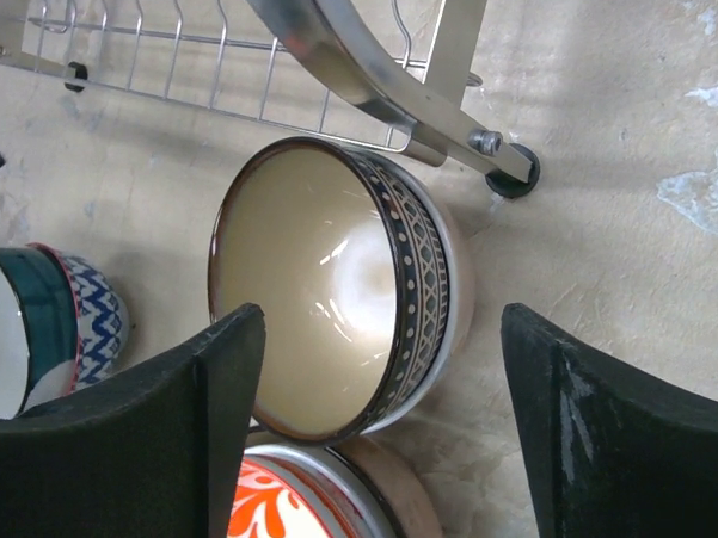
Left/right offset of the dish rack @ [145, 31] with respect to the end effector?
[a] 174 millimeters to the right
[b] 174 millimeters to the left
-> b
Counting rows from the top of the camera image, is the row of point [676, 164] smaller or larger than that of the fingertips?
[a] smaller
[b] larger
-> a
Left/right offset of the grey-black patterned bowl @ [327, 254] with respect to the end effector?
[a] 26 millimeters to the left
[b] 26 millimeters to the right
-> a
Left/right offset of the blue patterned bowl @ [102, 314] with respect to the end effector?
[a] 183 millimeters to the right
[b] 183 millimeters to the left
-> b
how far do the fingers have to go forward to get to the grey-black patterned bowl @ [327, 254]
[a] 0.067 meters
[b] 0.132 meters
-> a
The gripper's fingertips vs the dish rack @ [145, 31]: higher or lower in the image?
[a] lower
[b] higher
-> a
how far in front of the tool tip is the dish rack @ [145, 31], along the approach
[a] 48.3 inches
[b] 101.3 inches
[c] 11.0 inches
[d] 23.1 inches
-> c
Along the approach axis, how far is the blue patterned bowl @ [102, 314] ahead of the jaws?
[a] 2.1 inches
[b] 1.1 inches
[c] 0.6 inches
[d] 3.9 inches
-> d
